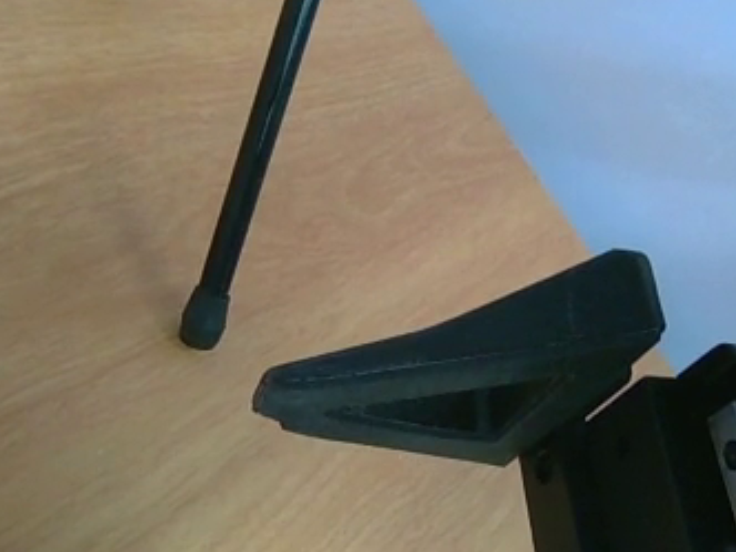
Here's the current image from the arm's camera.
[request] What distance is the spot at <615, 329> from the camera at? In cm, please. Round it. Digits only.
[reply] 17
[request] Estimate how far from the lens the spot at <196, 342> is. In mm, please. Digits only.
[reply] 363
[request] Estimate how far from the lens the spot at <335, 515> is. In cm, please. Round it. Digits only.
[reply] 37
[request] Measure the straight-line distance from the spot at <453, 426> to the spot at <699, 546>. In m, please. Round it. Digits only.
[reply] 0.06
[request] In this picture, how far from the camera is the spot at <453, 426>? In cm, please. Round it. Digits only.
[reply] 20
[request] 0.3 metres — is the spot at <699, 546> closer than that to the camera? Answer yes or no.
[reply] yes
